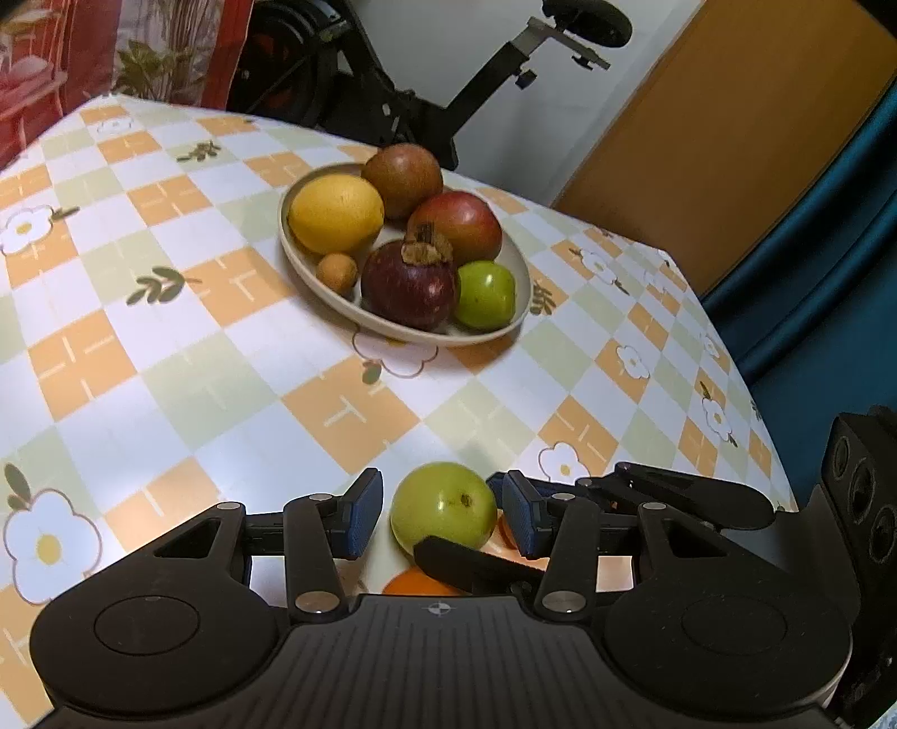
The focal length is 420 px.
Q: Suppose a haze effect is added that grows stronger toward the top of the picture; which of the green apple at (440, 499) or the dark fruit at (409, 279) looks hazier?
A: the dark fruit
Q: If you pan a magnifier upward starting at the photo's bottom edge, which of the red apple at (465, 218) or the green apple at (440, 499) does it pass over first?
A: the green apple
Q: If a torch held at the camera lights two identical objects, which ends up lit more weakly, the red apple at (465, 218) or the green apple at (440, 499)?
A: the red apple
